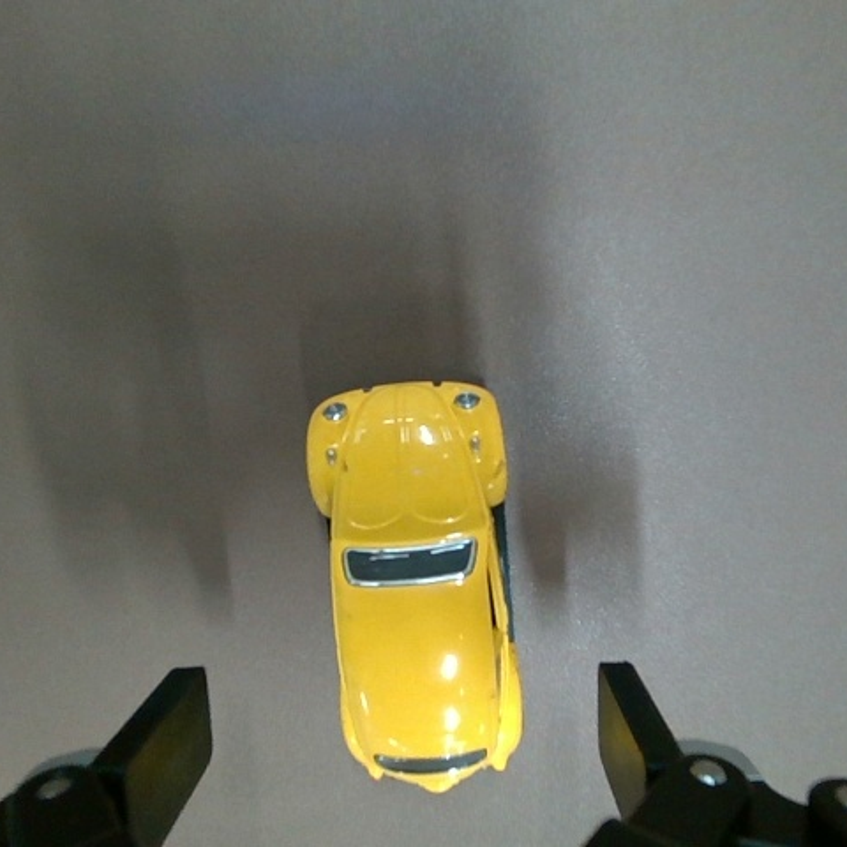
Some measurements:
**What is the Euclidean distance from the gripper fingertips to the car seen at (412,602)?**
~1 in

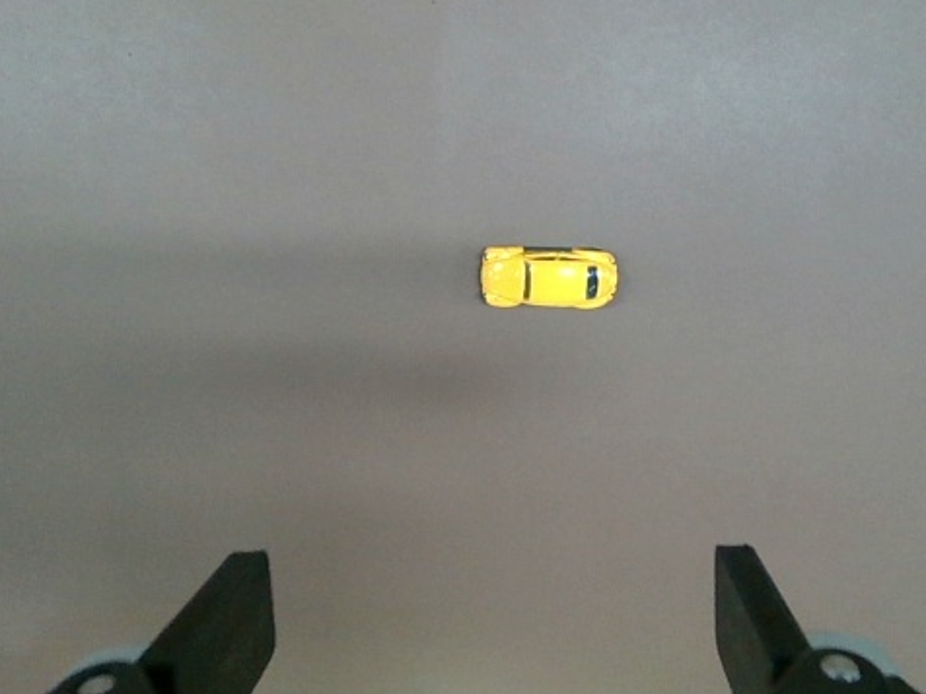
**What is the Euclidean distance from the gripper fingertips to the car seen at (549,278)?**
~16 in

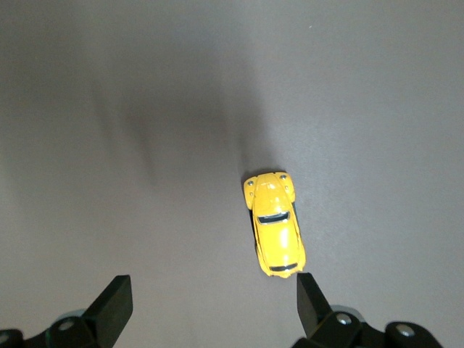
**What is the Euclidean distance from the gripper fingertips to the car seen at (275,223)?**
~4 in

